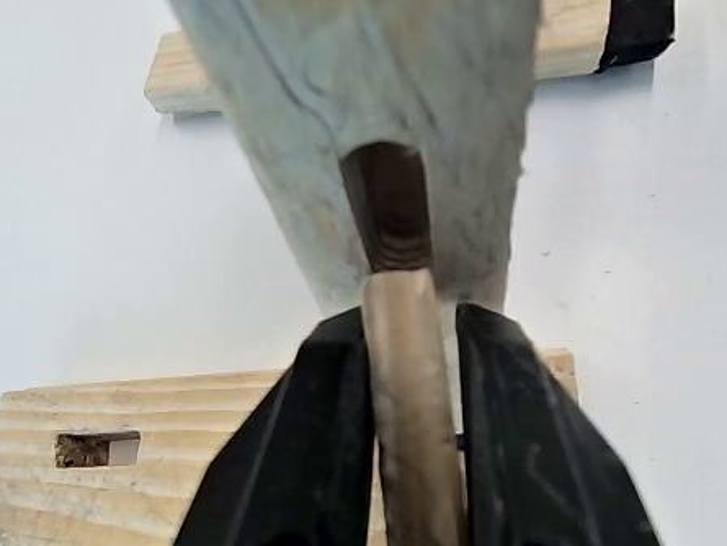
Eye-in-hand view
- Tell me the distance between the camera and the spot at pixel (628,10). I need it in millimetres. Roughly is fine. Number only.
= 191
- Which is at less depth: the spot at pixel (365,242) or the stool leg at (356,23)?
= stool leg at (356,23)
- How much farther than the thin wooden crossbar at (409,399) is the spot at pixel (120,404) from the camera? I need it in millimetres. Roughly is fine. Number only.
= 124
